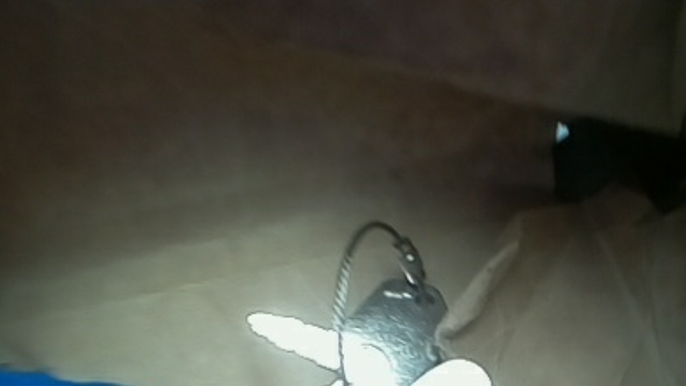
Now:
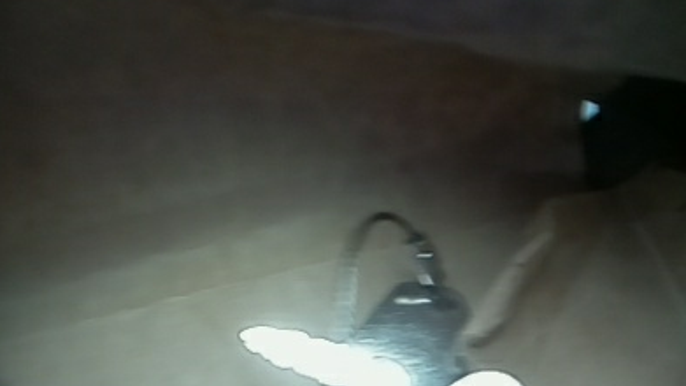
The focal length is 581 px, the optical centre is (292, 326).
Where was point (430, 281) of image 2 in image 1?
[412, 280]
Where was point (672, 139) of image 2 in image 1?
[631, 163]
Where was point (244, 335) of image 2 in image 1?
[251, 320]
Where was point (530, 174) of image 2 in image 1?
[507, 186]
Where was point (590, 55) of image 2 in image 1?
[555, 98]
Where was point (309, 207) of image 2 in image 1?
[310, 209]
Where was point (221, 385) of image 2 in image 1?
[228, 364]
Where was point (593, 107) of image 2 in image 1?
[565, 130]
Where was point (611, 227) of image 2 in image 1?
[575, 236]
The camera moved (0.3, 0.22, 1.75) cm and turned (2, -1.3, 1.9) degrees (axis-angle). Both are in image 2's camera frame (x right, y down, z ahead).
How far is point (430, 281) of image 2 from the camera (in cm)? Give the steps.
Same point in image 1: (412, 280)
Lens distortion: small
With the camera's turn undone = (412, 280) rotated by (-2, 1.3, -1.9) degrees = (424, 296)
Parallax in y = 296 - 281 = 15 px
Pixels from centre = 296 - 326 = -30 px
Depth = (focal length * move down - pixels from centre * move ahead) / parallax = (581 * 0.22 - (-30) * 1.75) / 15 = (127.82 - (-52.5)) / 15 = 180.32 / 15 = 12.0 cm
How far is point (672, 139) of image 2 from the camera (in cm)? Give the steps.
Same point in image 1: (631, 163)
Lens distortion: too large to triangulate
Depth by eye: about 11.7 cm
